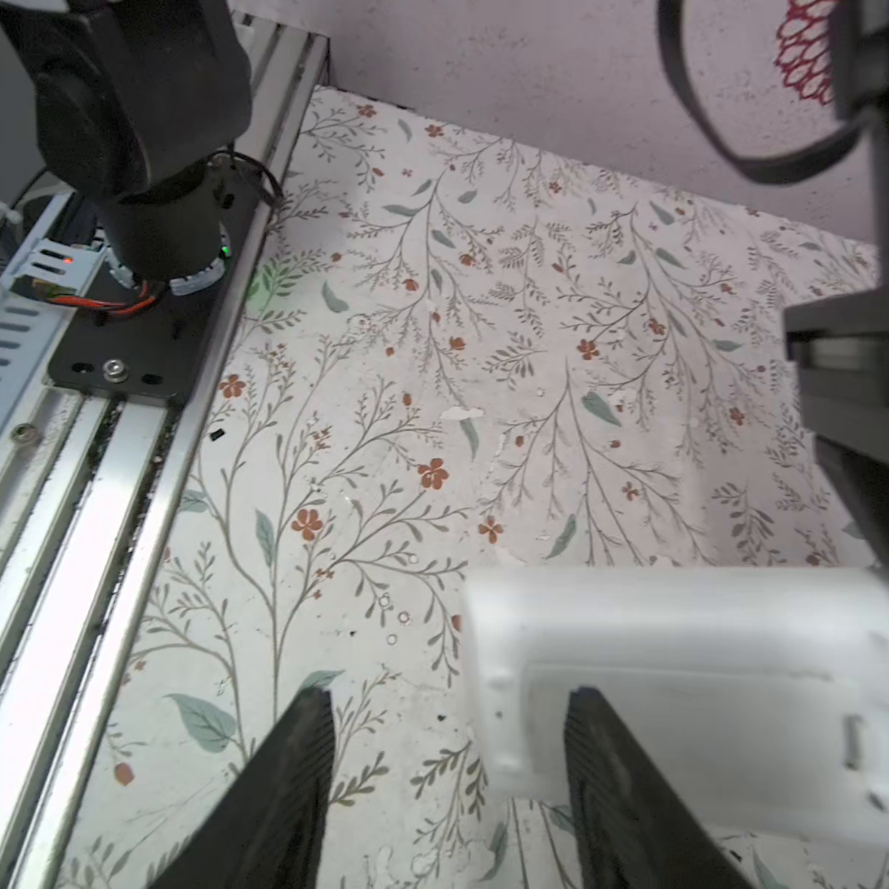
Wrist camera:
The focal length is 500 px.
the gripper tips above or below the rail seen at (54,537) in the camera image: below
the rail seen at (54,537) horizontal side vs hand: left
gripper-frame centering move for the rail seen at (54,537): left 18.6 cm; down 6.1 cm
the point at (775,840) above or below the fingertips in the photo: below
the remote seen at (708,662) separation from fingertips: 5.0 cm
